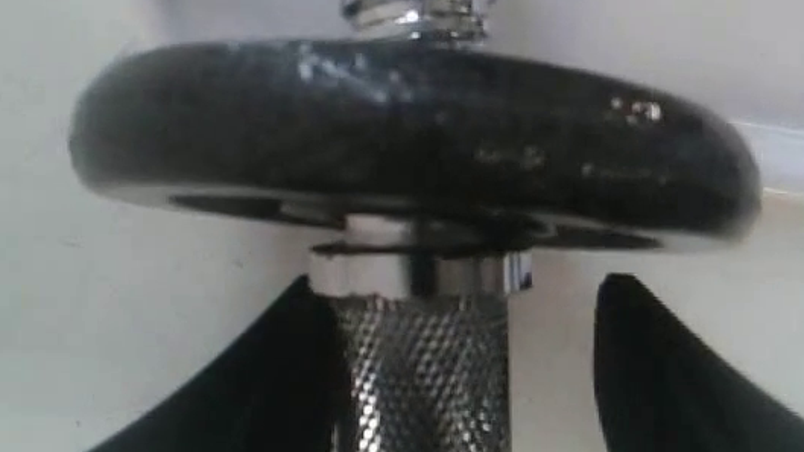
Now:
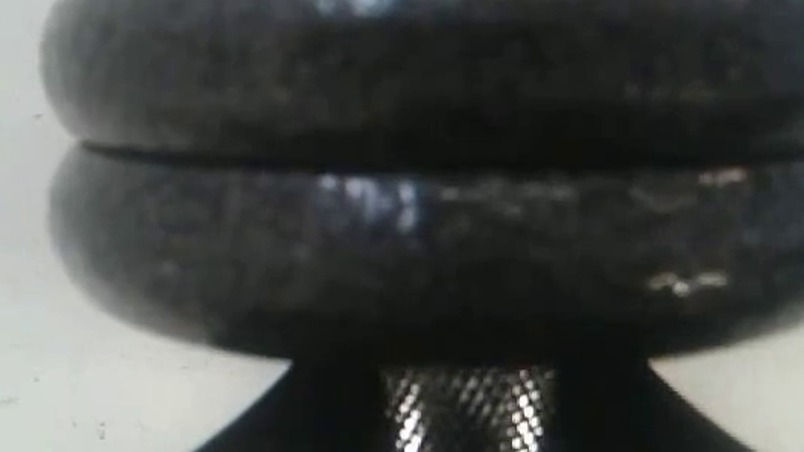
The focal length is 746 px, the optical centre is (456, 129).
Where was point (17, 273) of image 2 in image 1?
out of view
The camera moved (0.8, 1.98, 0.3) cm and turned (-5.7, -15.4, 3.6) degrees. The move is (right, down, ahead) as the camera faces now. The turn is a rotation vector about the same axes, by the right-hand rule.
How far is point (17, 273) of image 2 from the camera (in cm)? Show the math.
In image 1: out of view, so can't triangulate
Depth ≈ 15.8 cm
